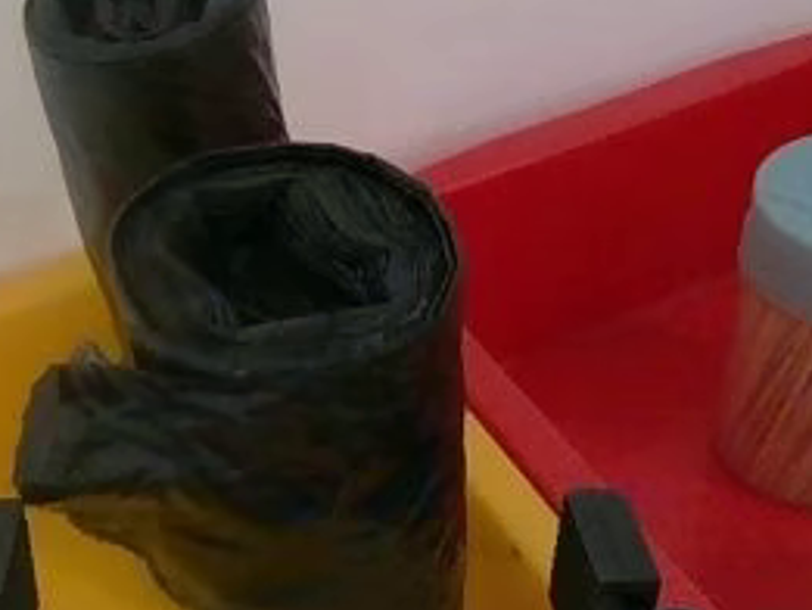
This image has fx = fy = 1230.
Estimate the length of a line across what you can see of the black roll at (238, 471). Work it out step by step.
True size: about 5.5 cm
Endpoints: (17, 477), (461, 465)
Size in pixels = sqrt((461 - 17)^2 + (477 - 465)^2) = 444 px
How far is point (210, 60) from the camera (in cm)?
19.5
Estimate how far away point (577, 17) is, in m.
0.33
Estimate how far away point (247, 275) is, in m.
0.16
